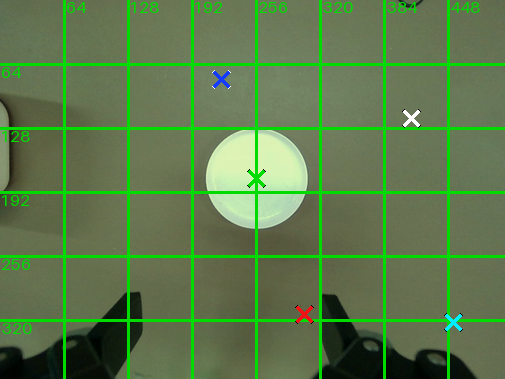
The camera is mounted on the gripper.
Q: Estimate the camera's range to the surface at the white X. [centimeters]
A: 54.4
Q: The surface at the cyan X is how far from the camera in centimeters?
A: 61.2
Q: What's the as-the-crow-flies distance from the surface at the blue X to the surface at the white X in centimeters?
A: 34.7
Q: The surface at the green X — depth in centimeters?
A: 57.0
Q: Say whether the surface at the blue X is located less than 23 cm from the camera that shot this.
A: no
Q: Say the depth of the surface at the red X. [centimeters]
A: 62.1
